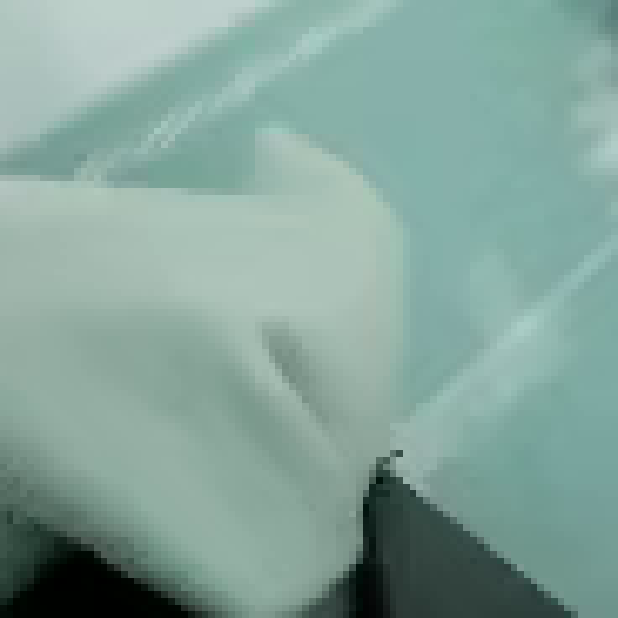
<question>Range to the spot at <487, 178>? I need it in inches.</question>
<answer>Approximately 20.6 inches</answer>
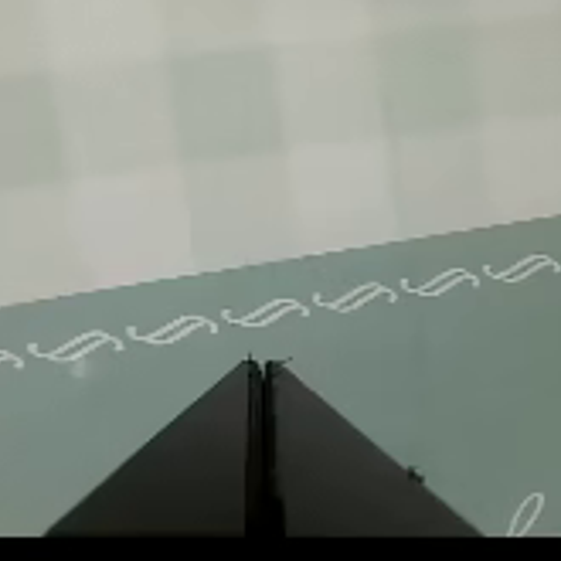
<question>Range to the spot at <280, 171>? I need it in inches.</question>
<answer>Approximately 11.8 inches</answer>
